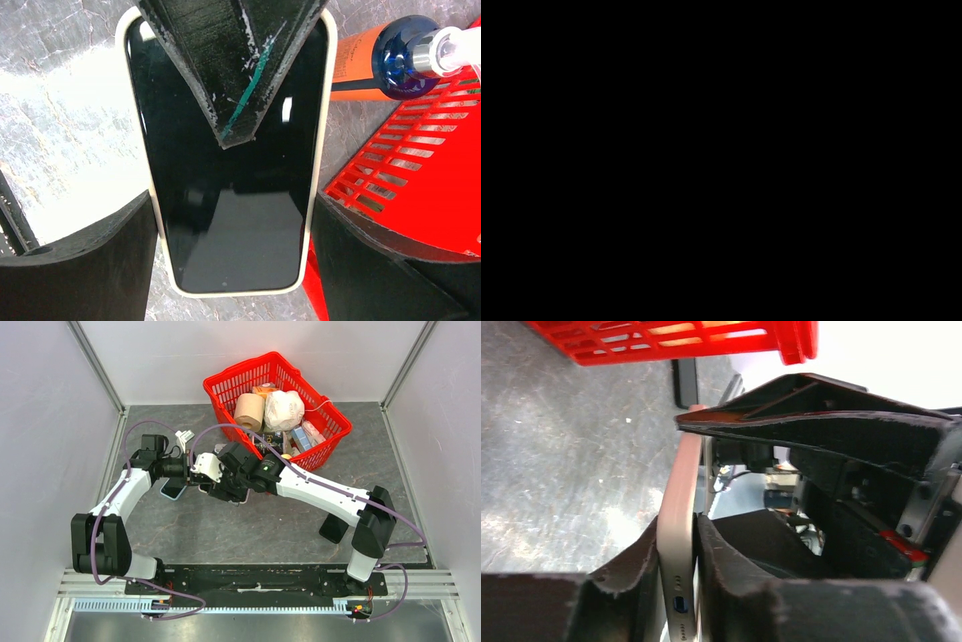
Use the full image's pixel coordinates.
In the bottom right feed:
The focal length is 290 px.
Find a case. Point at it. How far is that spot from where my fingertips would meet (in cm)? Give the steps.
Where the fingertips would meet: at (680, 518), depth ≈ 14.9 cm
Case: at (680, 508), depth ≈ 10.2 cm
Forward = object depth − fingertip depth = 10.2 − 14.9 = -4.7 cm
Right of the fingertips ≈ 0.0 cm
Down from the fingertips ≈ -0.9 cm
Total distance = √(forward² + right² + down²) = √((-4.7)² + 0.0² + (-0.9)²) = 4.8 cm
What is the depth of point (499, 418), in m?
0.249
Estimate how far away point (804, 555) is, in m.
0.181
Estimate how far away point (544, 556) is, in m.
0.285
